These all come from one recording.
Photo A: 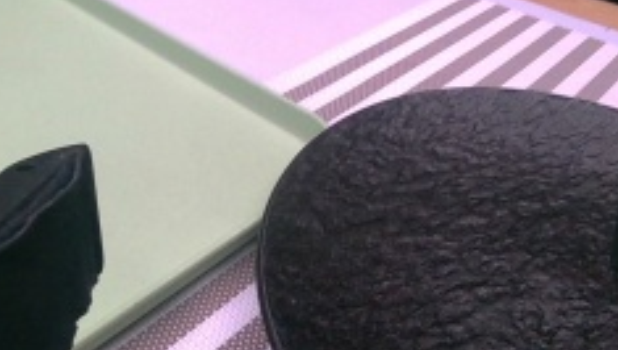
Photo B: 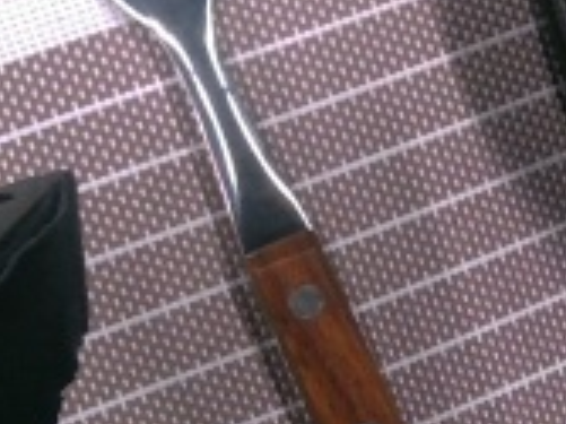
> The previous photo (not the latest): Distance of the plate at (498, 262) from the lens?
around 0.207 m
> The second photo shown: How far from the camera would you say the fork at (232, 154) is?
around 0.131 m
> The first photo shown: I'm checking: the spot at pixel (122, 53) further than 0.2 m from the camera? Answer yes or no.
yes
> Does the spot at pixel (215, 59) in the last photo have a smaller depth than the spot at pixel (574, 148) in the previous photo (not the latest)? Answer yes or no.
yes
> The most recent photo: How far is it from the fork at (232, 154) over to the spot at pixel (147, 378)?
around 0.044 m
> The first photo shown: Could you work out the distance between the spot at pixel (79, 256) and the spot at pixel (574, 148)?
around 0.227 m
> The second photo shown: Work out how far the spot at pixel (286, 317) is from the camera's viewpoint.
around 0.129 m
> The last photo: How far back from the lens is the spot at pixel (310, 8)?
around 0.132 m
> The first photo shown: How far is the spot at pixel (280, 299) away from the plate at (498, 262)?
around 0.082 m
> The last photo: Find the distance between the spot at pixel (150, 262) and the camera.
around 0.135 m
